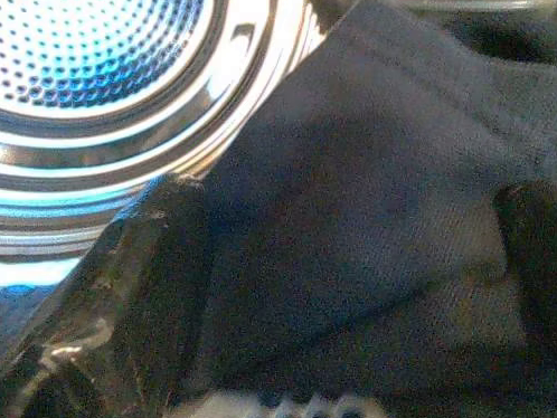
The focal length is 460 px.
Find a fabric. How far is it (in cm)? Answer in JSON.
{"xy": [361, 278], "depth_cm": 8.3}
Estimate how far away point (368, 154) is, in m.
0.095
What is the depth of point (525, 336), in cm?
8.1
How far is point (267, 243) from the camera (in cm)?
9.2
